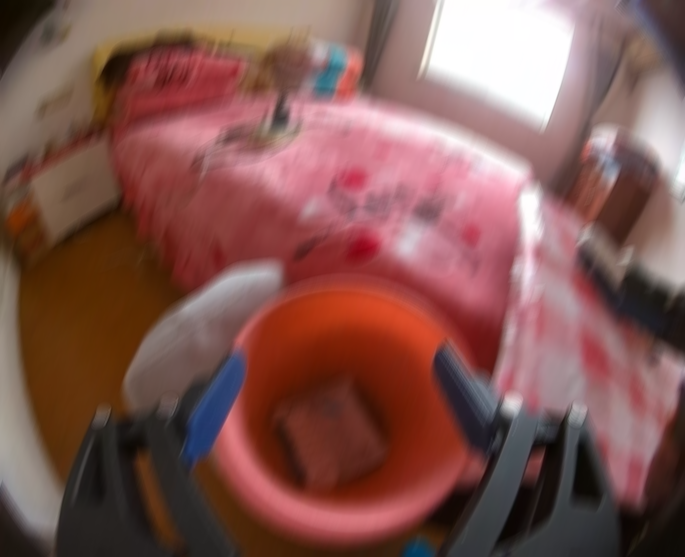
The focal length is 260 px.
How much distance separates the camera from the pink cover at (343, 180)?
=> 507 mm
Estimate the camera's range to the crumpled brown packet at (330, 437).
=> 317 mm
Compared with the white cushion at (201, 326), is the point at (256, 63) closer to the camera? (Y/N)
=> N
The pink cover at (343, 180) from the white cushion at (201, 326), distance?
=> 394 mm
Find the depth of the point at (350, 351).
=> 314 mm
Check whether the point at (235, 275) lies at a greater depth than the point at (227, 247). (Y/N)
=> N
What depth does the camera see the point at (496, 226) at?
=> 485 mm
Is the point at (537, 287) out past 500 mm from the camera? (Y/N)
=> N
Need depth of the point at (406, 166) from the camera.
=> 643 mm
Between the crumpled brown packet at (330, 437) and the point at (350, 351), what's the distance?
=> 133 mm
